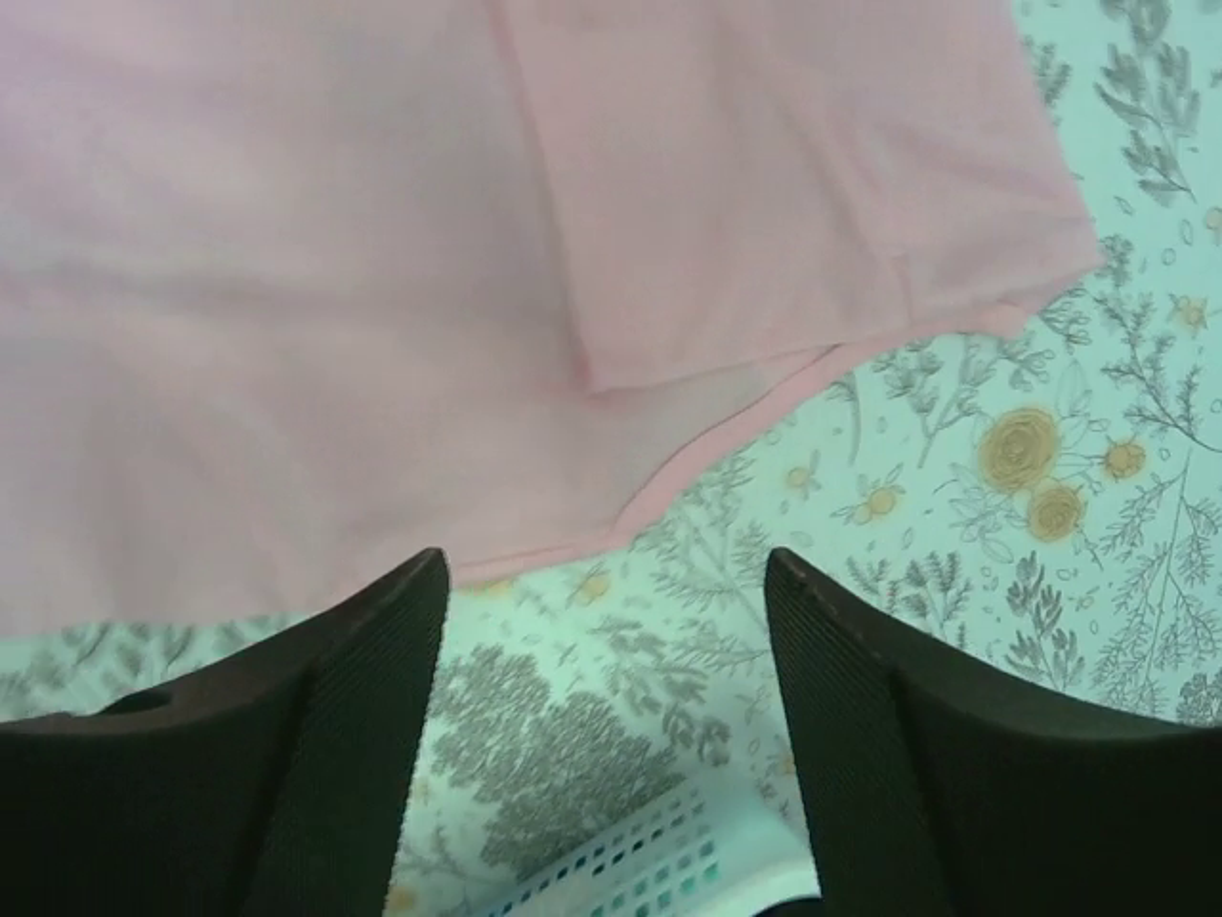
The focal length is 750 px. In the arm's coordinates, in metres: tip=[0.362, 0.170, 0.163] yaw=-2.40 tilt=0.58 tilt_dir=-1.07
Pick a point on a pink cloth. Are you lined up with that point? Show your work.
Pink cloth: at (375, 281)
Spot straight below the gripper: (550, 397)
Offset right in the picture ≈ -0.062 m
Offset up in the picture ≈ 0.045 m
Picture right, in the arm's axes = (cos(yaw), sin(yaw)) = (cos(-2.40), sin(-2.40)) = (-0.737, -0.675)
Picture up, in the arm's axes = (-sin(yaw), cos(yaw)) = (0.675, -0.737)
Move = offset right × picture right + offset up × picture up = -0.062 × (-0.737, -0.675) + 0.045 × (0.675, -0.737) = (0.076, 0.009) m
Target = tip + move = (0.362, 0.170) + (0.076, 0.009) = (0.438, 0.179) m
Distance to move = √(0.076² + 0.009²) = 0.077 m
Lined up (within 0.02 m)? 0.077 ≥ 0.02, so no
